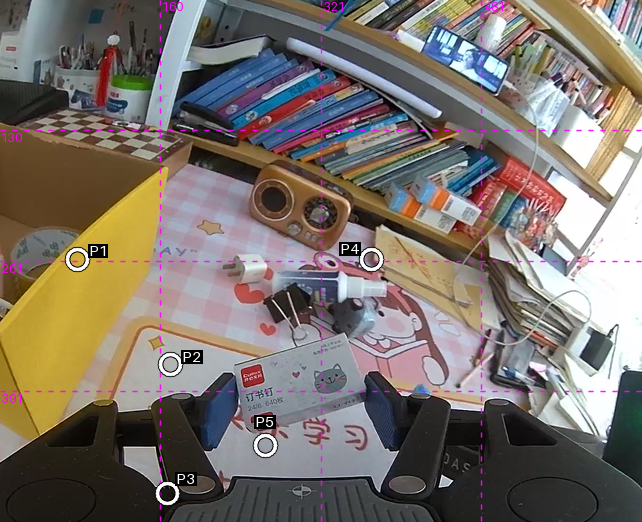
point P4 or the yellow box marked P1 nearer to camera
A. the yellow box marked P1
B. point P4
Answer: A.
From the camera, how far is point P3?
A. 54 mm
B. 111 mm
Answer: A.
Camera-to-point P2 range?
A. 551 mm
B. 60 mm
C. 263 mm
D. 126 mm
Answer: C.
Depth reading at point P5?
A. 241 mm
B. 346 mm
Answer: A.
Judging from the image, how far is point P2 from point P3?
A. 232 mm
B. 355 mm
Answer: A.
